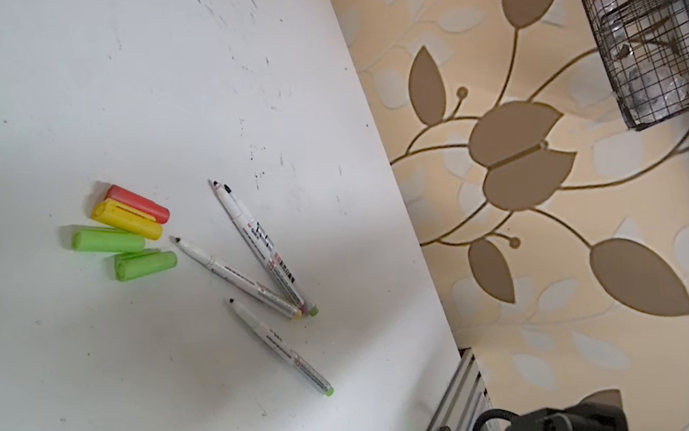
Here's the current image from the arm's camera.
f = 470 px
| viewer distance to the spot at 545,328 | 72.4 cm. |
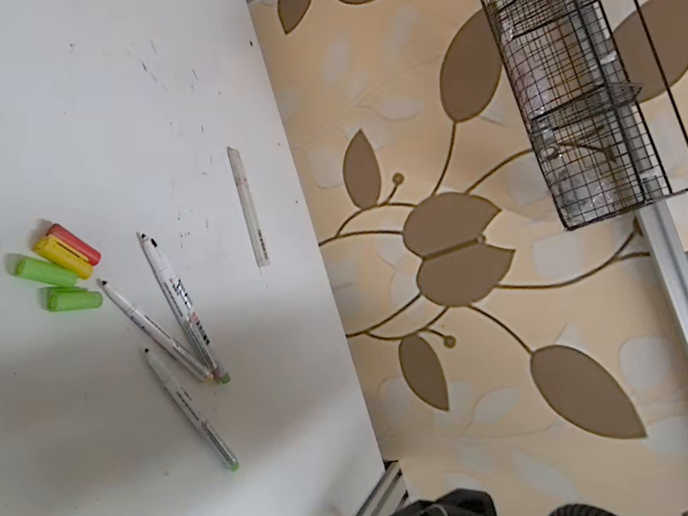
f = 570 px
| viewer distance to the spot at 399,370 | 86.4 cm. |
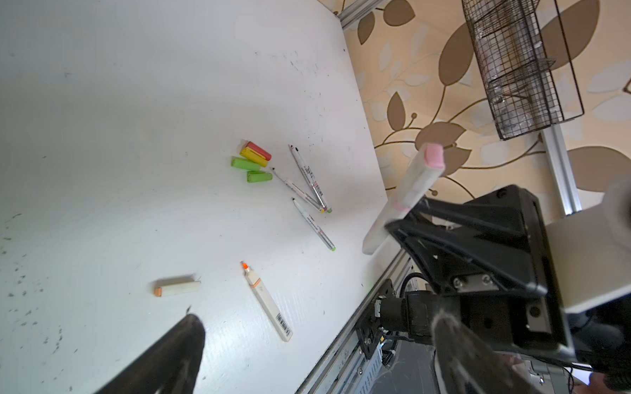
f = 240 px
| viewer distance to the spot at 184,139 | 27.6 cm. |
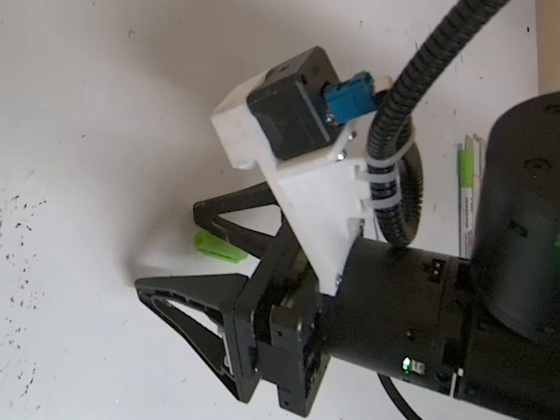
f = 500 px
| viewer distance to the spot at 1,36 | 23.1 cm. |
